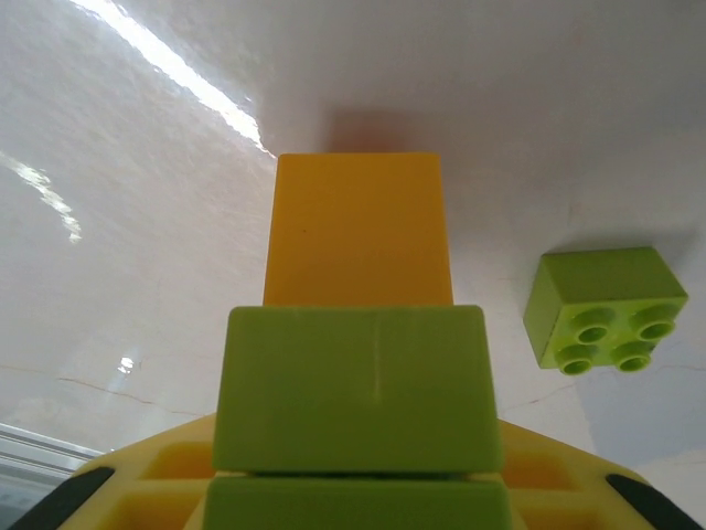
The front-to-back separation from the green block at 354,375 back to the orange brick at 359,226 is 2.4 cm.
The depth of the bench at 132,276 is 13.2 cm.
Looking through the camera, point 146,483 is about 6.0 cm away.
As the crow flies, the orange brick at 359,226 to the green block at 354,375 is 3.2 cm.
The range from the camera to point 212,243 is 12.3 cm.
